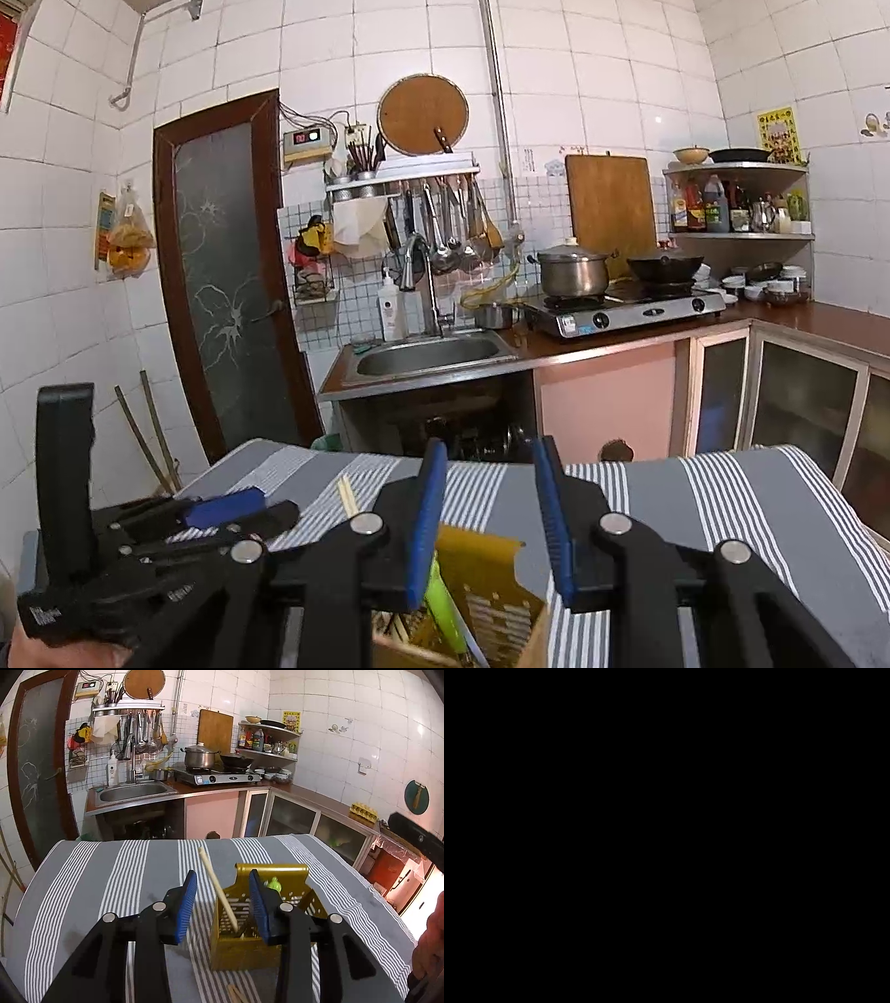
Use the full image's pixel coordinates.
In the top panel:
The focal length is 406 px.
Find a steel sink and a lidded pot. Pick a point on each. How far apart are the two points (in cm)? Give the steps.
Steel sink: pixel (431, 354), depth ≈ 132.1 cm
Lidded pot: pixel (568, 272), depth ≈ 132.0 cm
Gap in the image plane ≈ 52.6 cm
Depth gap = 132.1 - 132.0 = 0.1 cm
Straight-line distance = sqrt(gap in the image plane^2 + depth gap^2) = sqrt(52.6^2 + 0.1^2) = 52.6 cm
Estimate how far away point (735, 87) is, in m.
1.562
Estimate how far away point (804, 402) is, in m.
1.121
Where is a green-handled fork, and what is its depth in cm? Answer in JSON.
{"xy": [448, 610], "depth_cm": 22.5}
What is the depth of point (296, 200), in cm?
141.6
